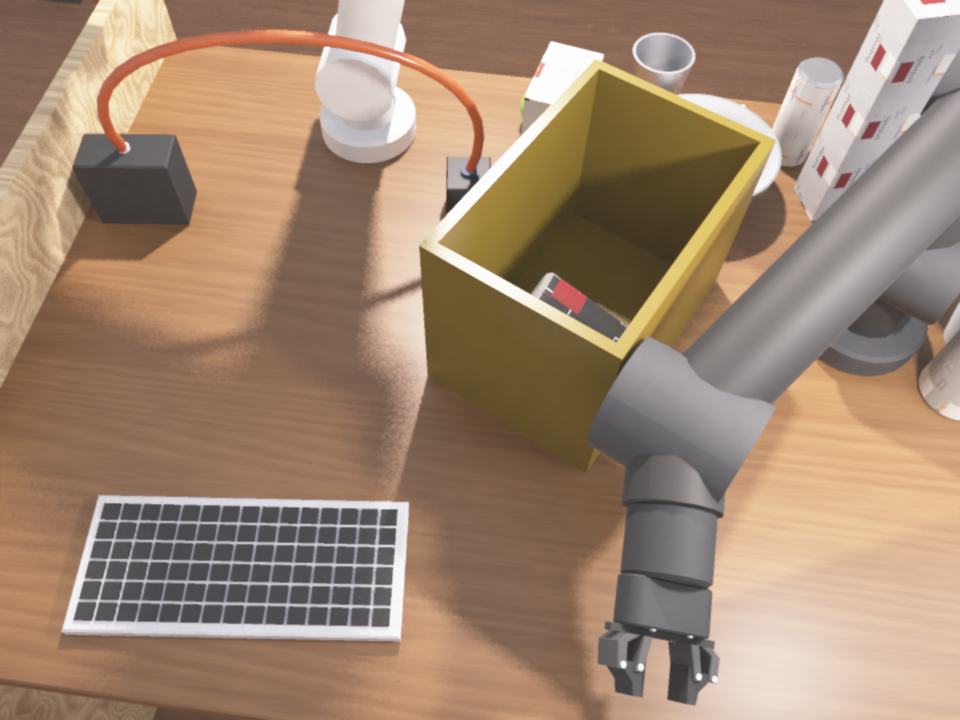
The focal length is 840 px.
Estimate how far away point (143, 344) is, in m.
0.920
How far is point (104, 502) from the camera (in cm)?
80.8
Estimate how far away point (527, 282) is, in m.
0.972
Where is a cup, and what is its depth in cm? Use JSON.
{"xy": [663, 59], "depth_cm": 110.4}
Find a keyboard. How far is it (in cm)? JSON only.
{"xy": [242, 569], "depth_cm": 77.3}
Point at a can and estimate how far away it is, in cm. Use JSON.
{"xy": [806, 108], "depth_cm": 99.8}
